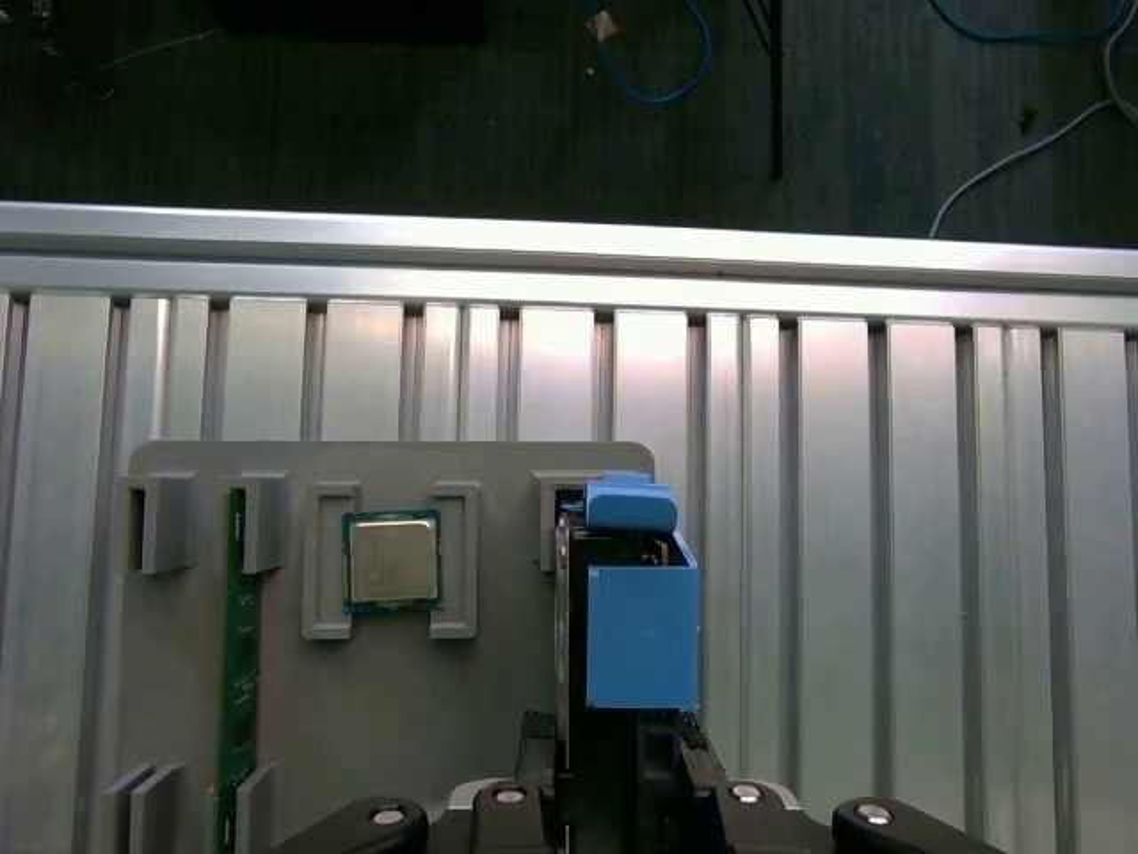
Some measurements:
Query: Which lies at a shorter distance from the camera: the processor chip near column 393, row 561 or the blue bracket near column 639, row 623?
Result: The nearer one is the blue bracket.
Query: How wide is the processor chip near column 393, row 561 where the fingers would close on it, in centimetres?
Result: Looks like 3.5 centimetres.
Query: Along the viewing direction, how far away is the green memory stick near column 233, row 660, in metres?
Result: Roughly 0.247 metres.
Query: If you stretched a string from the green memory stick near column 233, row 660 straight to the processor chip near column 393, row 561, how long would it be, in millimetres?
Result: Approximately 64 millimetres.
